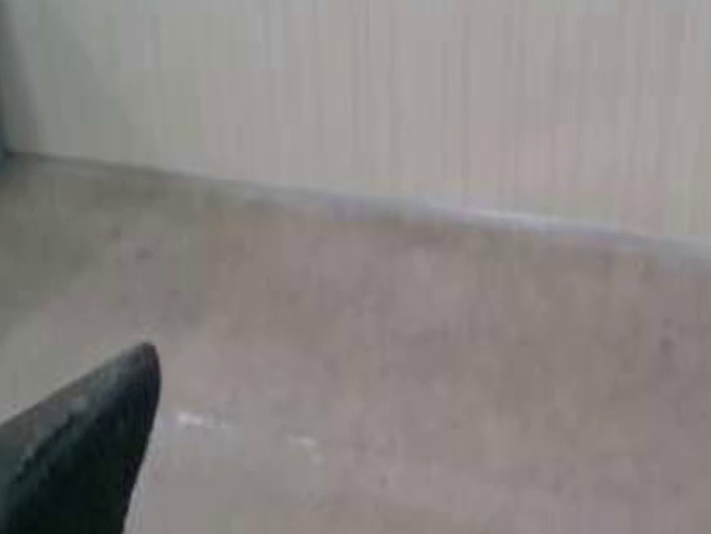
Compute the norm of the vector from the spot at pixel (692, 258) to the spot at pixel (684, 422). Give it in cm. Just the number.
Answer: 30.0
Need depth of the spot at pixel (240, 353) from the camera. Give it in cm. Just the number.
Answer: 87.3
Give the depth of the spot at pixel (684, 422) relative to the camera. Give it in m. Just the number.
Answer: 0.743
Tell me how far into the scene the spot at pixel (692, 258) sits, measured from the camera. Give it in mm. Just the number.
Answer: 997
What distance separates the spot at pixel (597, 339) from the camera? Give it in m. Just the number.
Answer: 0.864
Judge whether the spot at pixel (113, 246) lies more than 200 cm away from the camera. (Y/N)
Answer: N
